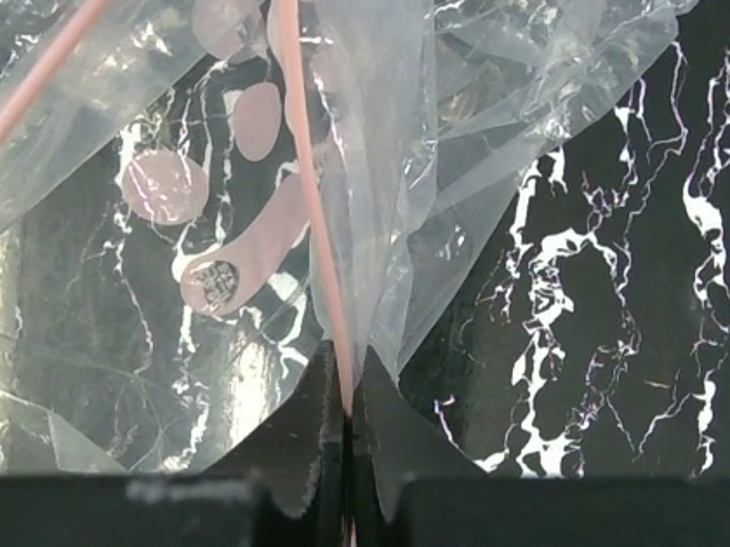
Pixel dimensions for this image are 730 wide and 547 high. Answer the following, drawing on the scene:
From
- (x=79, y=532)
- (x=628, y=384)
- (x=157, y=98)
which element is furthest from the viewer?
(x=628, y=384)

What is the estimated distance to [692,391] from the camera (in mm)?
377

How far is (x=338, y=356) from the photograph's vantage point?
0.447 ft

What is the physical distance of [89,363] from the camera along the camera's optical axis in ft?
1.04

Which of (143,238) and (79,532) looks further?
(143,238)

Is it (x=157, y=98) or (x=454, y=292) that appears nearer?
(x=157, y=98)

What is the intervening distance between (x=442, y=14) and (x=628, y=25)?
0.10 meters

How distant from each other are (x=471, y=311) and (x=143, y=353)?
0.16 m

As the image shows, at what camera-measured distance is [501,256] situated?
34.4 centimetres

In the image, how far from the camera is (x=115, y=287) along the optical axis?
0.31 m

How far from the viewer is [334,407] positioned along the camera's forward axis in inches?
4.25

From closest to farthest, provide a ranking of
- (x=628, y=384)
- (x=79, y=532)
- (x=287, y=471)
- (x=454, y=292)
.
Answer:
(x=79, y=532)
(x=287, y=471)
(x=454, y=292)
(x=628, y=384)

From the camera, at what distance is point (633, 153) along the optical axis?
34.7 centimetres

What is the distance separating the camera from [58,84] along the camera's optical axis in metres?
0.28

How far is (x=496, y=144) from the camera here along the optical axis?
0.33 m

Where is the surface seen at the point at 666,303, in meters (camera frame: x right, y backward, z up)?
(0.161, -0.365, -0.016)

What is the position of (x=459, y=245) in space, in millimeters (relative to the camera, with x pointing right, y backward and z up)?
(46, -337, 14)

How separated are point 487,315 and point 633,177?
4.05 inches

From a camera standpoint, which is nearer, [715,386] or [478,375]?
[478,375]

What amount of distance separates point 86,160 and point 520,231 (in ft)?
0.68

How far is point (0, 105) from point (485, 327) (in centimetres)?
24.5

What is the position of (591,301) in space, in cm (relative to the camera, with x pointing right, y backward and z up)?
(11.8, -35.7, -1.4)

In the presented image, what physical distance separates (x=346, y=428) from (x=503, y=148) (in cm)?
25.1
